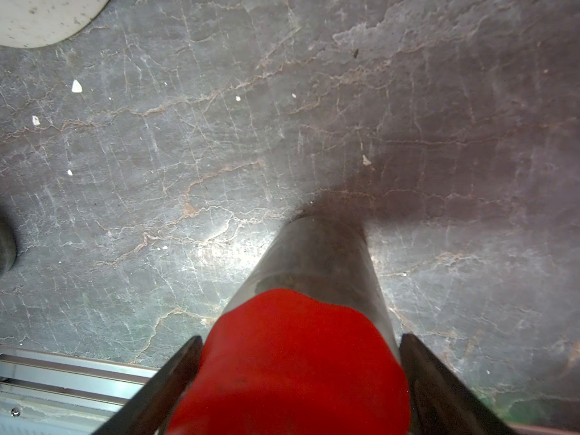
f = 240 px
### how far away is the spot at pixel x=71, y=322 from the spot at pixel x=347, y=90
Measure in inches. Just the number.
12.5

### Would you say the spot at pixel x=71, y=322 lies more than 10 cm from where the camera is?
Yes

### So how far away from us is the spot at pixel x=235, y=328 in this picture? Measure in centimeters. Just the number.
7.5

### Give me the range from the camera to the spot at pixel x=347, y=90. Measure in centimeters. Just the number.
15.2

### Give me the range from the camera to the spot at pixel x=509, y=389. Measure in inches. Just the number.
7.1

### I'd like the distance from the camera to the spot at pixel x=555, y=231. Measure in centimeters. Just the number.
14.9

